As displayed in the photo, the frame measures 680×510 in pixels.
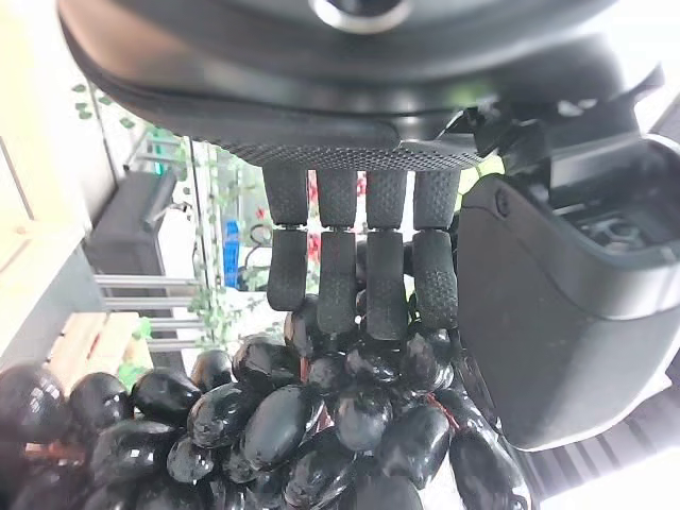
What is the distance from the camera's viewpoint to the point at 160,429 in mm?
111

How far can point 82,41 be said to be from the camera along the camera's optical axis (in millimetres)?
47

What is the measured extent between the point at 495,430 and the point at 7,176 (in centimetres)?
68.3

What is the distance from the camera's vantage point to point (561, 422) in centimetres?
6.8

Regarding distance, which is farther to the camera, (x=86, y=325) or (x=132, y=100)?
(x=86, y=325)

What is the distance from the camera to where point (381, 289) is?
0.406 feet

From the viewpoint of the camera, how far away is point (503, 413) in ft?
0.263

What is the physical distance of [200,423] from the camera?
0.339 ft

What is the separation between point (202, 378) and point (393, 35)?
14.5 centimetres

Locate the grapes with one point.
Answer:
(318,425)

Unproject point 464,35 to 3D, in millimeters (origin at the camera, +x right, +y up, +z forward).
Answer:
(14, 29, 41)

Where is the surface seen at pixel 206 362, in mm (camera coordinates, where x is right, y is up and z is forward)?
(-68, -44, 147)

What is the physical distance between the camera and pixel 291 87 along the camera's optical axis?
4.9 cm

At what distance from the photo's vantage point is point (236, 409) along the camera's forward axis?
0.355 feet

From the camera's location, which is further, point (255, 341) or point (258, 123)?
point (255, 341)

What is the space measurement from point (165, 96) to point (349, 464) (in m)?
0.103

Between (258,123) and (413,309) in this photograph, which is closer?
(258,123)
